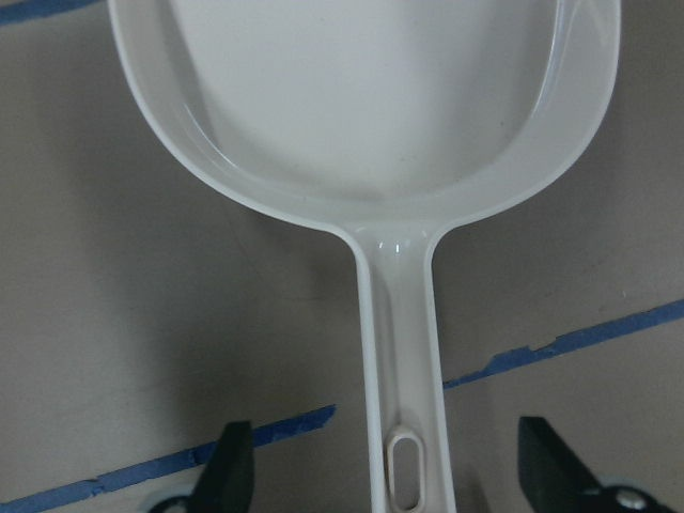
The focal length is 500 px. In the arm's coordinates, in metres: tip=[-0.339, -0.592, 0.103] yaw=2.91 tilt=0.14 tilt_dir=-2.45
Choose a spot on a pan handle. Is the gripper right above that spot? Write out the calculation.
Pan handle: at (400, 339)
Going straight down, the gripper lands at: (353, 365)
Gap right in the image: about 0.017 m
Gap up in the image: about 0.021 m
Image right, in the arm's axes = (cos(yaw), sin(yaw)) = (cos(2.91), sin(2.91)) = (-0.973, 0.230)
Image up, in the arm's axes = (-sin(yaw), cos(yaw)) = (-0.230, -0.973)
Move = gap right * image right + gap up * image up = 0.017 * (-0.973, 0.230) + 0.021 * (-0.230, -0.973) = (-0.021, -0.017) m
Target = tip + move = (-0.339, -0.592) + (-0.021, -0.017) = (-0.360, -0.609) m
Distance to move = sqrt((-0.021)^2 + (-0.017)^2) = 0.027 m
Lined up (within 0.02 m)? 0.027 >= 0.02, so no
